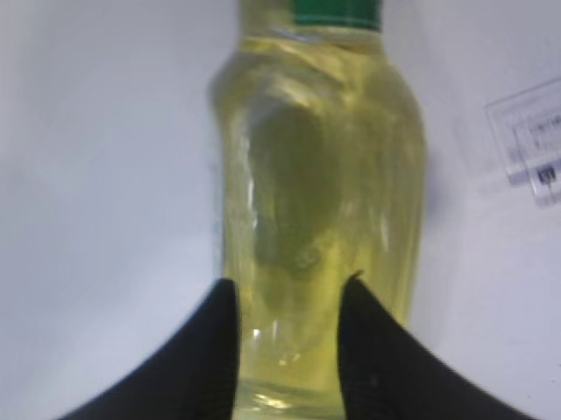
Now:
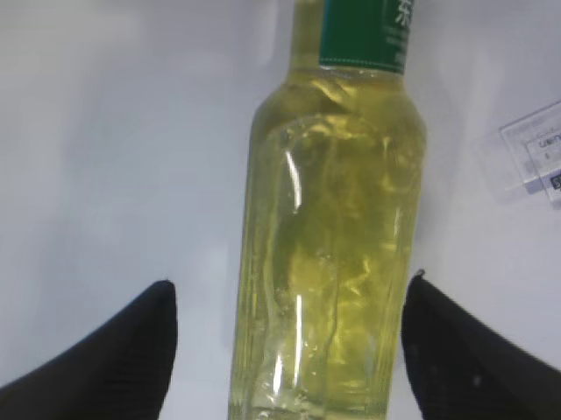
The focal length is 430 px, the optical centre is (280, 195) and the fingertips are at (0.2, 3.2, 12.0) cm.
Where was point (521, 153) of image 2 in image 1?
[507, 137]
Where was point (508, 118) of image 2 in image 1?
[496, 96]
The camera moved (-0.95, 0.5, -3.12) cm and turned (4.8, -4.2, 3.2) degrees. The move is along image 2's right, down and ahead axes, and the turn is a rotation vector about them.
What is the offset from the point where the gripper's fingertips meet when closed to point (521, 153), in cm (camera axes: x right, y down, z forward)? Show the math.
Match in image 1: (507, 137)
Lens distortion: small
Without the rotation = (507, 137) rotated by (-4.8, 4.2, -3.2) degrees = (544, 158)
Parallax in x = 544 - 521 = 23 px
Pixels from centre = 544 - 280 = 264 px
Depth = (focal length * move right - pixels from centre * move ahead) / parallax = (430 * (-0.95) - 264 * (-3.12)) / 23 = (-408.5 - (-823.68)) / 23 = 415.18 / 23 = 18.1 cm
Right of the camera = (x - centre x) * depth / focal length = (521 - 280) * 18.1 / 430 = 10.1 cm
Down from the camera = (y - centre y) * depth / focal length = (153 - 195) * 18.1 / 430 = -1.8 cm
Offset = (right, down, depth) - fingertips = (10.1, -1.8, 18.1) - (0.2, 3.2, 12.0) = (9.9, -5.0, 6.1) cm
Between the fingers? no
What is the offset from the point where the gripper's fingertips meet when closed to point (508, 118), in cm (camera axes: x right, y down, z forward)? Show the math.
Match in image 1: (496, 96)
Lens distortion: small
Without the rotation = (496, 96) rotated by (-4.8, 4.2, -3.2) degrees = (528, 117)
Parallax in x = 528 - 508 = 20 px
Pixels from centre = 528 - 280 = 248 px
Depth = (focal length * move right - pixels from centre * move ahead) / parallax = (430 * (-0.95) - 248 * (-3.12)) / 20 = (-408.5 - (-773.76)) / 20 = 365.26 / 20 = 18.3 cm
Right of the camera = (x - centre x) * depth / focal length = (508 - 280) * 18.3 / 430 = 9.7 cm
Down from the camera = (y - centre y) * depth / focal length = (118 - 195) * 18.3 / 430 = -3.3 cm
Offset = (right, down, depth) - fingertips = (9.7, -3.3, 18.3) - (0.2, 3.2, 12.0) = (9.5, -6.5, 6.3) cm
Between the fingers? no
